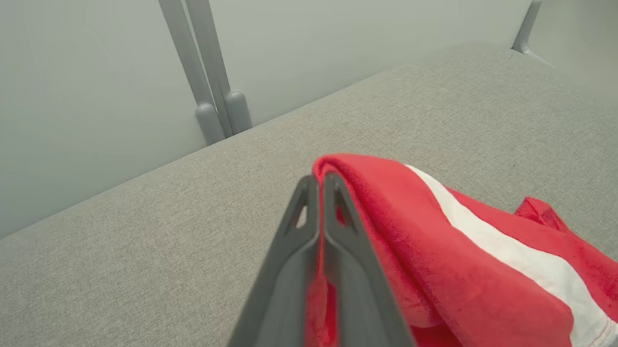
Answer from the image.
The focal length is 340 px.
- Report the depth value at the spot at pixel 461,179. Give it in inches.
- About 13.8 inches from the camera.
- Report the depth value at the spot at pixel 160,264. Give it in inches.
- About 11.7 inches from the camera.
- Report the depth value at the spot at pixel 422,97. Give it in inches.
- About 17.9 inches from the camera.
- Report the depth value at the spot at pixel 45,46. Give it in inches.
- About 18.2 inches from the camera.
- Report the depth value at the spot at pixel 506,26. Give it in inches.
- About 41.7 inches from the camera.
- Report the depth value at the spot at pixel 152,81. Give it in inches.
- About 22.8 inches from the camera.
